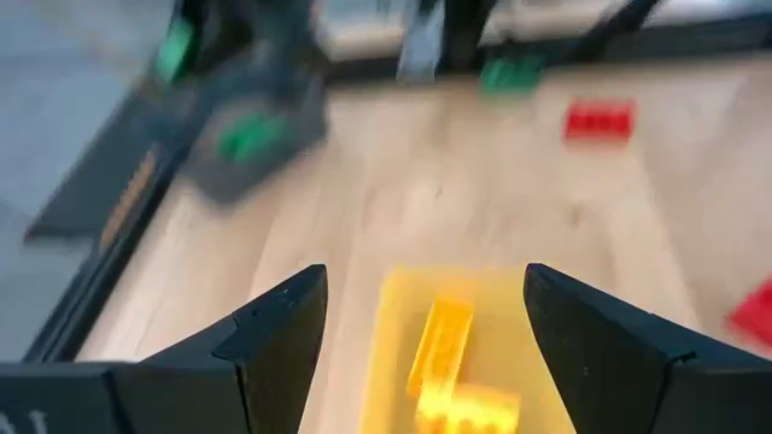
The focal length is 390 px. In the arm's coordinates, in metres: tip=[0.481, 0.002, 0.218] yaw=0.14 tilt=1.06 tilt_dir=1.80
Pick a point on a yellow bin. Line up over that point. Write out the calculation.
Yellow bin: pixel (502, 365)
Where the gripper would land: below the image
Gap right in the image ≈ 0.041 m
Gap up in the image ≈ 0.050 m
Image right, in the arm's axes = (cos(yaw), sin(yaw)) = (cos(0.14), sin(0.14)) = (0.990, 0.140)
Image up, in the arm's axes = (-sin(yaw), cos(yaw)) = (-0.140, 0.990)
Move = gap right · image right + gap up · image up = 0.041 · (0.990, 0.140) + 0.050 · (-0.140, 0.990) = (0.034, 0.055) m
New position = tip + move = (0.481, 0.002) + (0.034, 0.055) = (0.515, 0.057) m
Distance to move = √(0.034² + 0.055²) = 0.065 m
Lined up already (within 0.02 m)? 0.065 ≥ 0.02, so no
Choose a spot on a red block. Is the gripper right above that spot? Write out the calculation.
Red block: pixel (598, 119)
Where the gripper would land: below the image
Gap right in the image ≈ 0.177 m
Gap up in the image ≈ 0.274 m
Image right, in the arm's axes = (cos(yaw), sin(yaw)) = (cos(0.14), sin(0.14)) = (0.990, 0.140)
Image up, in the arm's axes = (-sin(yaw), cos(yaw)) = (-0.140, 0.990)
Move = gap right · image right + gap up · image up = 0.177 · (0.990, 0.140) + 0.274 · (-0.140, 0.990) = (0.137, 0.296) m
New position = tip + move = (0.481, 0.002) + (0.137, 0.296) = (0.618, 0.298) m
Distance to move = √(0.137² + 0.296²) = 0.326 m
Lined up (within 0.02 m)? 0.326 ≥ 0.02, so no
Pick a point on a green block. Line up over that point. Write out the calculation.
Green block: pixel (267, 132)
Where the gripper would land: below the image
Gap right in the image ≈ -0.165 m
Gap up in the image ≈ 0.287 m
Image right, in the arm's axes = (cos(yaw), sin(yaw)) = (cos(0.14), sin(0.14)) = (0.990, 0.140)
Image up, in the arm's axes = (-sin(yaw), cos(yaw)) = (-0.140, 0.990)
Move = gap right · image right + gap up · image up = -0.165 · (0.990, 0.140) + 0.287 · (-0.140, 0.990) = (-0.204, 0.261) m
New position = tip + move = (0.481, 0.002) + (-0.204, 0.261) = (0.277, 0.263) m
Distance to move = √((-0.204)² + 0.261²) = 0.331 m
Lined up already (within 0.02 m)? 0.331 ≥ 0.02, so no
